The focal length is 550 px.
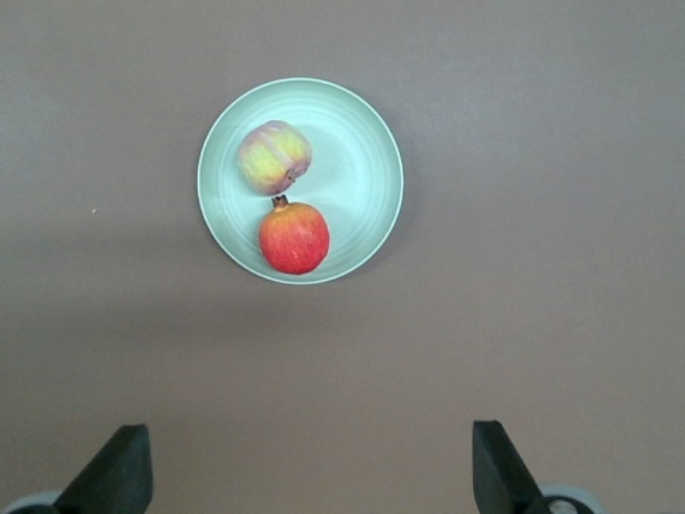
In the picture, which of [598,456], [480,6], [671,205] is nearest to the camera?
[480,6]

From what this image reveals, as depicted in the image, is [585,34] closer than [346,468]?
Yes

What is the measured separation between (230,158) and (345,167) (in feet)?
0.418

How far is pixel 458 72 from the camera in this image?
59.4 centimetres

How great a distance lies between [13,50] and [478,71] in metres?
0.510

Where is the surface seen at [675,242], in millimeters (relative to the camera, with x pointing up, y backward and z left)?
(17, -630, -390)

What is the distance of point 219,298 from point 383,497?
1.046 feet

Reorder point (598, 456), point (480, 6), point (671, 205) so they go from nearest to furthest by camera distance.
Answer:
point (480, 6) < point (671, 205) < point (598, 456)

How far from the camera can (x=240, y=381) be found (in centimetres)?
65.6

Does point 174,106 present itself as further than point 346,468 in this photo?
No

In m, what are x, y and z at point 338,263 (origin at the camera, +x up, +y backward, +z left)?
(-0.007, -0.619, 0.005)

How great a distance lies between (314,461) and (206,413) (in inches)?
5.61

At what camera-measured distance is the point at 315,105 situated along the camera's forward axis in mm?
595

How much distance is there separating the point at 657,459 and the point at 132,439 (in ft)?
2.389

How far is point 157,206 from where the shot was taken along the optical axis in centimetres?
61.9

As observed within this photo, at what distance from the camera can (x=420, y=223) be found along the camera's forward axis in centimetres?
62.4

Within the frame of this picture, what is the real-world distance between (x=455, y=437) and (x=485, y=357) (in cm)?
10.6

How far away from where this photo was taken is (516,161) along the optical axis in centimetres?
61.2

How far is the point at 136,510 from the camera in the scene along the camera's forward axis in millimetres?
142

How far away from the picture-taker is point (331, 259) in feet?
2.040

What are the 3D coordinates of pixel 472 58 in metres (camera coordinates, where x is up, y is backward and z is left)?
(0.219, -0.591, -0.143)

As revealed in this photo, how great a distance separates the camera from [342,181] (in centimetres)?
61.3

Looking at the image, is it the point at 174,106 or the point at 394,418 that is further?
the point at 394,418
